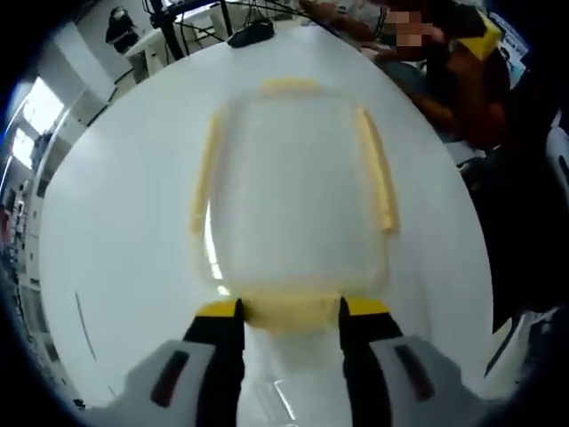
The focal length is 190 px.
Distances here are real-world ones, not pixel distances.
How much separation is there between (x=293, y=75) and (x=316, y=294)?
242 millimetres

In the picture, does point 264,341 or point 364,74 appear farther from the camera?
point 364,74

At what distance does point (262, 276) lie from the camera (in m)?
0.127

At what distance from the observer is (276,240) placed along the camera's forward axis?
134 mm

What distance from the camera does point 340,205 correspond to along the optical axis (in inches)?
5.47

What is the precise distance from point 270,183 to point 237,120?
3.31 inches

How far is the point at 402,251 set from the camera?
126 millimetres

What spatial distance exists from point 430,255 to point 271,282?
0.133 metres

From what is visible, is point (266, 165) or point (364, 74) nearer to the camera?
point (266, 165)

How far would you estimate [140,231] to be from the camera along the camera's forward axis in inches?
5.67

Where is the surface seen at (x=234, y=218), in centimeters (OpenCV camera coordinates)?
(-4.2, 0.5, 14.0)

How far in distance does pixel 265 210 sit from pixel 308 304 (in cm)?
7.5

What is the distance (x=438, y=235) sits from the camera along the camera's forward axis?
126 millimetres

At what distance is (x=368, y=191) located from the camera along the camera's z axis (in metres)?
0.140

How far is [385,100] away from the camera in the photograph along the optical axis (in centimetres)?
17.4

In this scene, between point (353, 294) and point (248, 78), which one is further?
point (248, 78)

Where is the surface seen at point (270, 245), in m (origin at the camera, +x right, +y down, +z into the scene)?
(-0.013, 0.024, 0.134)

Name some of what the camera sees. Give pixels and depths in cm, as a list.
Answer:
- storage box (293, 187): 14.5 cm
